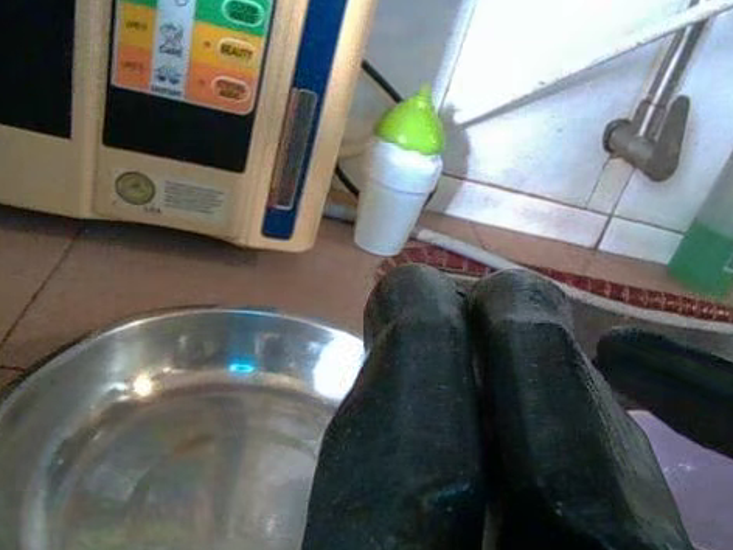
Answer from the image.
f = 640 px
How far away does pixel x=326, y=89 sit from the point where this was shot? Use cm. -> 32.7 cm.
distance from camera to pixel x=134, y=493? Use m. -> 0.229 m.
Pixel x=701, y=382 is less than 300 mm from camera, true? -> Yes.
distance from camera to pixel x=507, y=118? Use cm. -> 51.7 cm.
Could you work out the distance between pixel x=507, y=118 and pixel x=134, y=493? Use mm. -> 409 mm.
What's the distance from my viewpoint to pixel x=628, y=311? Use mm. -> 512 mm.
